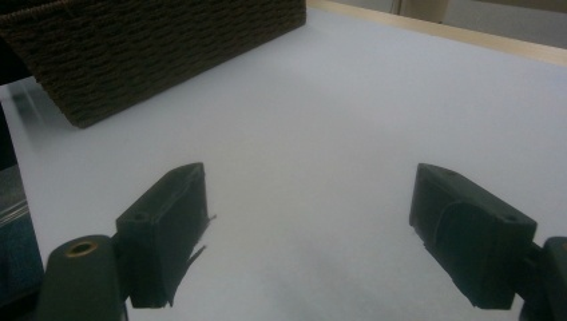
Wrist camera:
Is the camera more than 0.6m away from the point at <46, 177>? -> no
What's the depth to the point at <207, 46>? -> 0.387m
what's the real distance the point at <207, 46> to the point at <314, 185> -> 0.257m
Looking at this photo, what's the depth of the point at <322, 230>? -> 0.215m
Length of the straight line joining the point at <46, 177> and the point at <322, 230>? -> 0.275m
